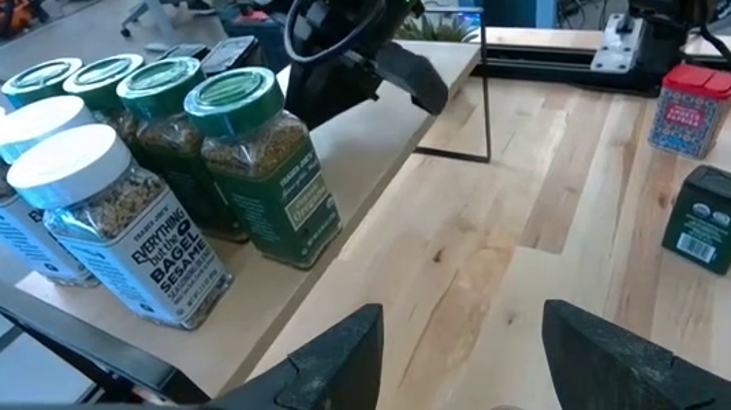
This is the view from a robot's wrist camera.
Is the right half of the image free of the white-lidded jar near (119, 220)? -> yes
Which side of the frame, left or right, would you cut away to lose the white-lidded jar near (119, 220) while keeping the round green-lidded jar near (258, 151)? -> left
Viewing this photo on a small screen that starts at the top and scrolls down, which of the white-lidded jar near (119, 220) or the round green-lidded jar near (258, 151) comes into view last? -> the white-lidded jar
